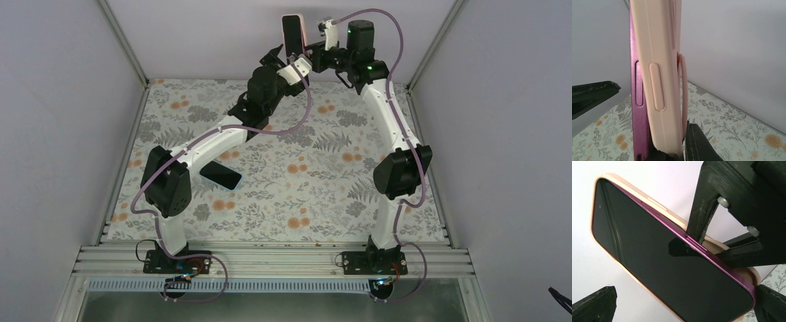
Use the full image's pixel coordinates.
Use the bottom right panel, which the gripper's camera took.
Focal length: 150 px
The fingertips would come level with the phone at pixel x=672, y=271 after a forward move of 2.1 centimetres.
